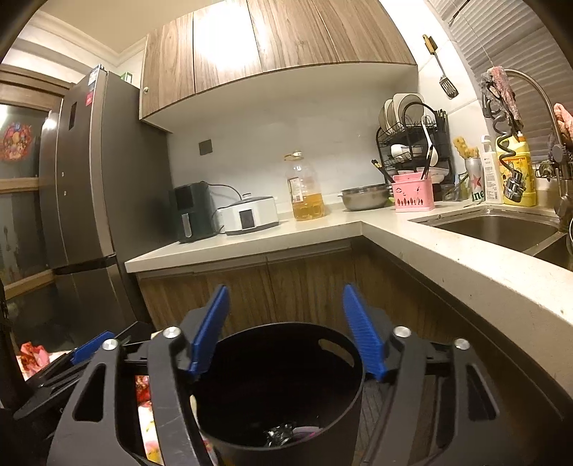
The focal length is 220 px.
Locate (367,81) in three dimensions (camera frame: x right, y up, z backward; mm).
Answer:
(481, 893, -1007)

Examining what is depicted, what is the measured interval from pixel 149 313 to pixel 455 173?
1.576 m

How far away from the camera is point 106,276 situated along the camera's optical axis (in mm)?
678

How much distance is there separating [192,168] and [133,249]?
2.149 ft

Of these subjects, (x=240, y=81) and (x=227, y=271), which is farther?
(x=240, y=81)

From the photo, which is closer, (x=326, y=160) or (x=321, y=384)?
(x=321, y=384)

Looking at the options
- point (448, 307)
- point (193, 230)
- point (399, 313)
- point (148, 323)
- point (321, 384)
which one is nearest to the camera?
point (448, 307)

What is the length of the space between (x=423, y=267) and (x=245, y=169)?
3.777 feet

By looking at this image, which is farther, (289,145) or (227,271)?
(289,145)

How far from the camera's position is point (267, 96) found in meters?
1.098

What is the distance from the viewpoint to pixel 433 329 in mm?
308

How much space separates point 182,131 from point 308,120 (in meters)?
0.829

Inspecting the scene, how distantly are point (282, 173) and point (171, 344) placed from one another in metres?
1.245

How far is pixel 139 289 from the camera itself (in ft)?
2.760

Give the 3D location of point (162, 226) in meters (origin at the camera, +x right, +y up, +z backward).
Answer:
(-0.704, 0.045, -1.133)

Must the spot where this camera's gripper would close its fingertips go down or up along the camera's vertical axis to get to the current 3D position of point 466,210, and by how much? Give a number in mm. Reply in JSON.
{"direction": "up", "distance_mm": 114}

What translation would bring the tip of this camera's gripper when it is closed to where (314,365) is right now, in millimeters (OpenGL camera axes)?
(47, -175, -182)

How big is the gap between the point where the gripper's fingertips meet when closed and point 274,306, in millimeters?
689

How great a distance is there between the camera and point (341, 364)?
0.275 m

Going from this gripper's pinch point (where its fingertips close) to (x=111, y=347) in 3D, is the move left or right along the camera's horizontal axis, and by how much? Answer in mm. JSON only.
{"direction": "left", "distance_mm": 77}

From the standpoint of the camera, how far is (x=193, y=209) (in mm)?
1072

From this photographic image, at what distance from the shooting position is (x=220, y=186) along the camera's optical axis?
1278mm

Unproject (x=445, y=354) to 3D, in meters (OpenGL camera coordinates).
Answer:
(0.067, -0.050, -0.064)

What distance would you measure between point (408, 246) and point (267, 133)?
1122mm

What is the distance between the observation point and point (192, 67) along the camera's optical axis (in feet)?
2.753

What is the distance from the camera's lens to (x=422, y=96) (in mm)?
766

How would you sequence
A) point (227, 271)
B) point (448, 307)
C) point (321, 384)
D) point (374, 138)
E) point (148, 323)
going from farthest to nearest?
point (374, 138)
point (148, 323)
point (227, 271)
point (321, 384)
point (448, 307)
